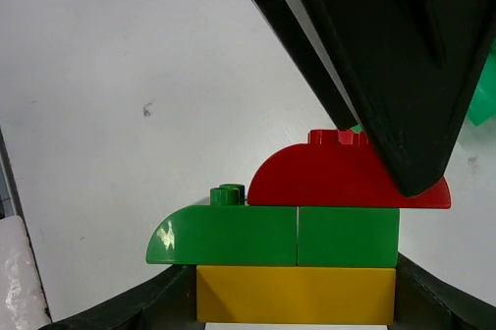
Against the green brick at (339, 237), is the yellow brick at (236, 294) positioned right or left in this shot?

left

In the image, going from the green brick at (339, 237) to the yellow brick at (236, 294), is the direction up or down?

down

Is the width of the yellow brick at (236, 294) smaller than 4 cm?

yes

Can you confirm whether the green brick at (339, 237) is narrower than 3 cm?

yes

